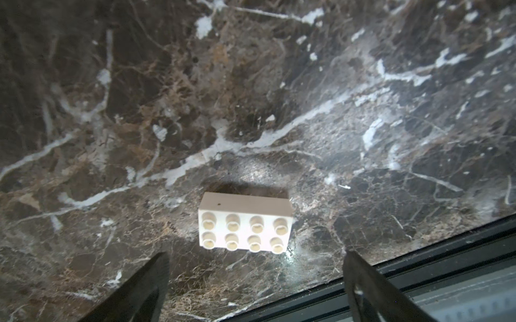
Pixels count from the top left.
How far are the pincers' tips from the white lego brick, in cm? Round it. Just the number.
3
